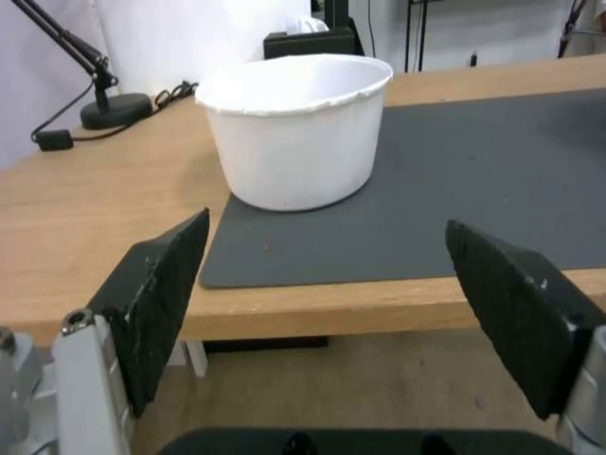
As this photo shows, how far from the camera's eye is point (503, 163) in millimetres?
393

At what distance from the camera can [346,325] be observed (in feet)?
0.88

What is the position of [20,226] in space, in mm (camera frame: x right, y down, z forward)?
(-361, -3, 387)

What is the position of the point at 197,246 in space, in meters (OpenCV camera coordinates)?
(-0.041, 0.005, 0.118)

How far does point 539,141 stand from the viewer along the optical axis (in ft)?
1.42

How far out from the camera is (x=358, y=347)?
3.905ft

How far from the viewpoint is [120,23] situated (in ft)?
2.55

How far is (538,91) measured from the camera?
1.947 ft

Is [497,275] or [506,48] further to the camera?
[506,48]

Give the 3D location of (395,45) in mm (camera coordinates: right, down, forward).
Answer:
(868, -1296, 2860)

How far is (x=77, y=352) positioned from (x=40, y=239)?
39.6 cm

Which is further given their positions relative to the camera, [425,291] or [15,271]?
[15,271]

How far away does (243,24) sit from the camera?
777 mm

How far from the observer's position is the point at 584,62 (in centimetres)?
73.0

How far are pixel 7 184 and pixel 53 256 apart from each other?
253mm

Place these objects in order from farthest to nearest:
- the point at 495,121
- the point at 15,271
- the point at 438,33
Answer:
the point at 438,33
the point at 495,121
the point at 15,271

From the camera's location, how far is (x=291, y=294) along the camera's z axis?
0.887 ft

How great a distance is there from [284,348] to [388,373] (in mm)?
399

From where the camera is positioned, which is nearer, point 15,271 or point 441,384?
point 15,271

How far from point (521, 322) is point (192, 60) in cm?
87.9

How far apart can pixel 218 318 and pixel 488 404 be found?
1064 millimetres

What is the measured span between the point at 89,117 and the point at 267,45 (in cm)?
40.0

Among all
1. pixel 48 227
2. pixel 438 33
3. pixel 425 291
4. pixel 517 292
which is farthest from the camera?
pixel 438 33
